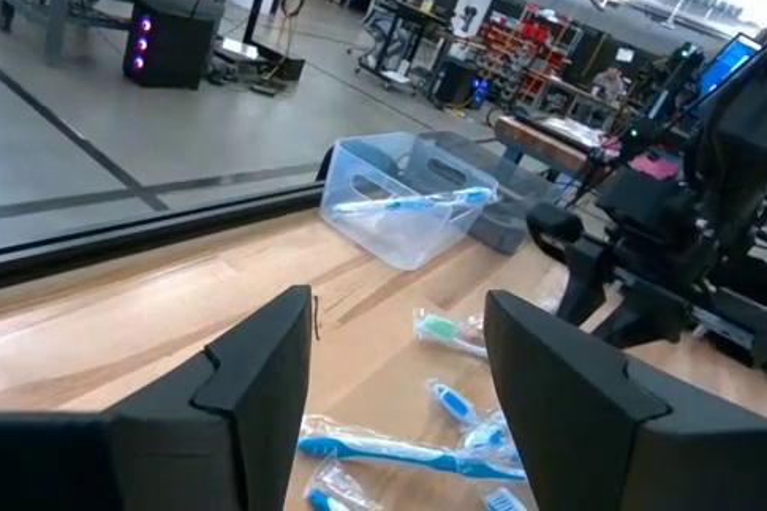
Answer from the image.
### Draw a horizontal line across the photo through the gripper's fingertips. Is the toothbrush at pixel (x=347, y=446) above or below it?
below

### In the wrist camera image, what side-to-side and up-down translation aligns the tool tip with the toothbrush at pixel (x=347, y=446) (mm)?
14 to the left / 155 down

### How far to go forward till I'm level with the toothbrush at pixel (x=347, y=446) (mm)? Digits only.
131

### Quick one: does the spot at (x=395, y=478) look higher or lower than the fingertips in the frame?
lower

